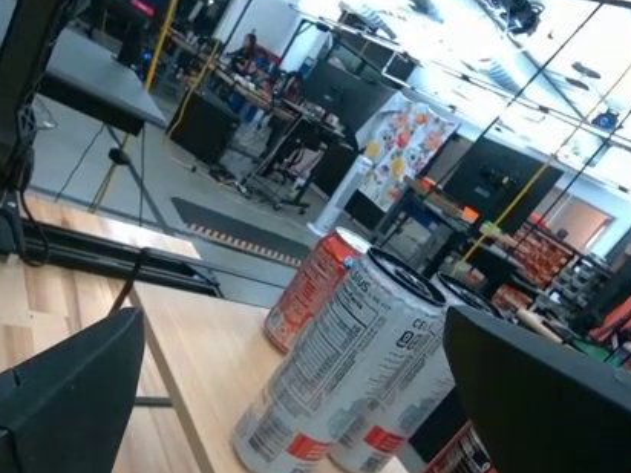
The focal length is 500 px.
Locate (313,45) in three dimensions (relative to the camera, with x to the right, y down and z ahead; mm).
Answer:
(-41, -2033, 5308)

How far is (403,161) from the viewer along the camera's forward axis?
5.504 meters

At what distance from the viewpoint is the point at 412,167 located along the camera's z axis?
547.4 cm

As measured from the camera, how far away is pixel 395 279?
286 millimetres

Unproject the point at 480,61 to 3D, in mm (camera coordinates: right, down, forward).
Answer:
(1623, -1749, 5203)

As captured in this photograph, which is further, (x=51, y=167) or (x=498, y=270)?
(x=498, y=270)

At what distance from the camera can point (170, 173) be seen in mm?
3867

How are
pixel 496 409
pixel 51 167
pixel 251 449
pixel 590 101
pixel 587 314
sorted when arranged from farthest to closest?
pixel 590 101
pixel 587 314
pixel 51 167
pixel 251 449
pixel 496 409

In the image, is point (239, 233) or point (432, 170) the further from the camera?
point (432, 170)

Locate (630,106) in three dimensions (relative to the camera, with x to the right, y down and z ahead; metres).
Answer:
(2.673, -1.119, 4.610)

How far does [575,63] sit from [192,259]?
490.9cm

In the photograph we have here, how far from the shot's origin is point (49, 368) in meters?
0.070

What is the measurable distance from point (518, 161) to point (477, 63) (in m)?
2.853

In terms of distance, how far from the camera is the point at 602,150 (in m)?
4.845

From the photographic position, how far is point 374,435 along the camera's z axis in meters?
0.364

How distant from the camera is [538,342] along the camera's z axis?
0.089m

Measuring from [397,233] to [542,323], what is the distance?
207.9cm

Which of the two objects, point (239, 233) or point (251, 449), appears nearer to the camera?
point (251, 449)

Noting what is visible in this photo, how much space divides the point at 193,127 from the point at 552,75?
337.4cm

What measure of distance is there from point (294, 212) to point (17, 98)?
4498 millimetres

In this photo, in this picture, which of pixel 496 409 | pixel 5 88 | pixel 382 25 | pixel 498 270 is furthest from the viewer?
pixel 382 25

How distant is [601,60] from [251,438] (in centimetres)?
523.2

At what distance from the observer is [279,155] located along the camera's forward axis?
16.306ft
